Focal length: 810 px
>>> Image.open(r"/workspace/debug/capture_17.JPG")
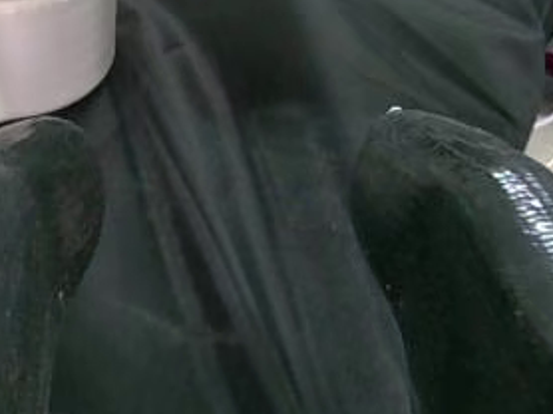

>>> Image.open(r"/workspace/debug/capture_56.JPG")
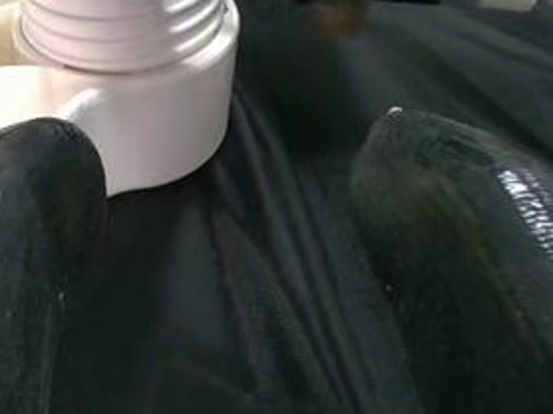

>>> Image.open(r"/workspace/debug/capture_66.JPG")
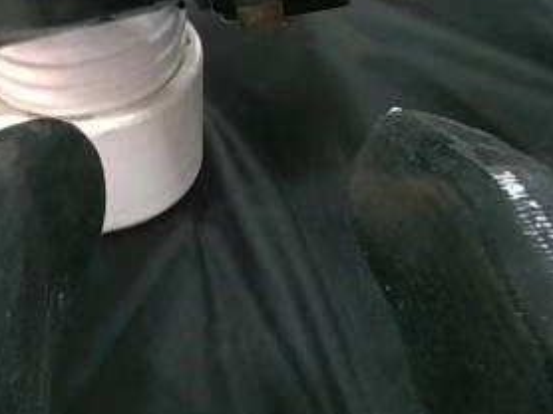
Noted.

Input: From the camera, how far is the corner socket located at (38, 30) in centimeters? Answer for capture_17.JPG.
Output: roughly 15.9 cm
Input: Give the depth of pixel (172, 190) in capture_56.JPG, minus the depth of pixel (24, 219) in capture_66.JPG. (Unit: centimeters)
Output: 11.7 cm
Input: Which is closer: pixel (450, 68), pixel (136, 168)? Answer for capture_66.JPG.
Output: pixel (136, 168)
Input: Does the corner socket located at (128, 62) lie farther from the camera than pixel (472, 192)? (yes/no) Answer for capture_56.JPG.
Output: yes
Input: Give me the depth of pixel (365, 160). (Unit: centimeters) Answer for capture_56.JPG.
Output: roughly 10.0 cm
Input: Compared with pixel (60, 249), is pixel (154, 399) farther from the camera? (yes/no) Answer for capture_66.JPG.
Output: yes
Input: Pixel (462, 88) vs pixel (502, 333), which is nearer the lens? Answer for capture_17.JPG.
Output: pixel (502, 333)
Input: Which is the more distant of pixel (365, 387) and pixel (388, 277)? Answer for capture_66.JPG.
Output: pixel (365, 387)
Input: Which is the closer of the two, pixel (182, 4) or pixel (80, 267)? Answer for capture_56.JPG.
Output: pixel (80, 267)
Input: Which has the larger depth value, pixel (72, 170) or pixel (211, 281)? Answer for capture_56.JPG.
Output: pixel (211, 281)
